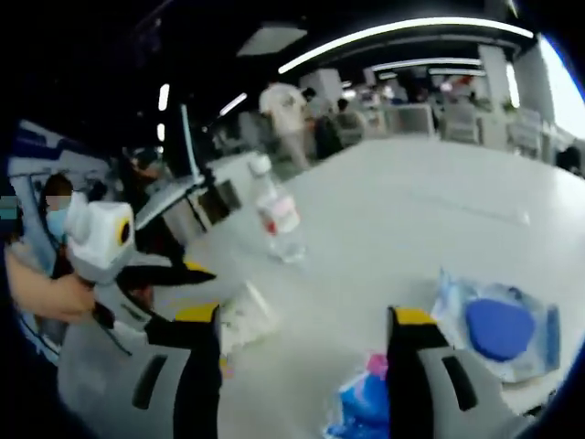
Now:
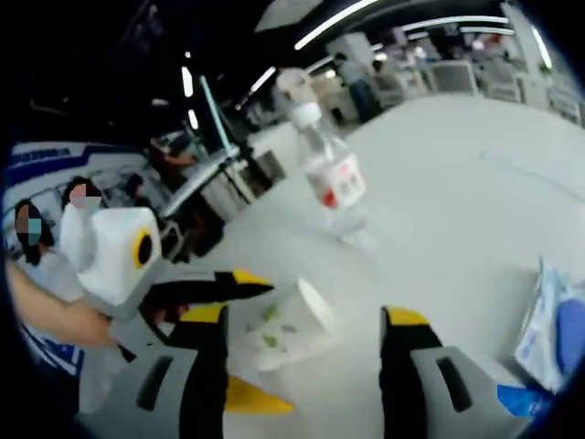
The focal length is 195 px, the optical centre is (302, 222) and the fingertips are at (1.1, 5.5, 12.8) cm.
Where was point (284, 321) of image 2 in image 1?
[237, 313]
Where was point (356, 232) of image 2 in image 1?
[292, 253]
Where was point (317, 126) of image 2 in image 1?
[268, 174]
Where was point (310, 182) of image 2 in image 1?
[258, 213]
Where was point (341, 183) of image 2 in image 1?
[280, 216]
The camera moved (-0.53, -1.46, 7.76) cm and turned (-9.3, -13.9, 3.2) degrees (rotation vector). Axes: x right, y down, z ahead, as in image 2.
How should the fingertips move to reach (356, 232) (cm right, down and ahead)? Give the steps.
Match in image 1: (292, 253)
Lens distortion: too large to triangulate
Depth by eye ≈ 24.2 cm
Right of the camera ≈ 6.9 cm
Down from the camera ≈ 1.3 cm
Offset = (right, down, depth) − fingertips = (6.9, 1.3, 24.2) − (1.1, 5.5, 12.8) = (5.8, -4.2, 11.4) cm
Between the fingers? no
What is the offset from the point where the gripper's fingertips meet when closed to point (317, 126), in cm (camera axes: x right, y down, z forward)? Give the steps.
Match in image 1: (268, 174)
Lens distortion: too large to triangulate
Depth by eye ≈ 17.3 cm
Right of the camera ≈ 1.5 cm
Down from the camera ≈ -9.4 cm
Offset = (right, down, depth) − fingertips = (1.5, -9.4, 17.3) − (1.1, 5.5, 12.8) = (0.4, -14.9, 4.5) cm
Between the fingers? no
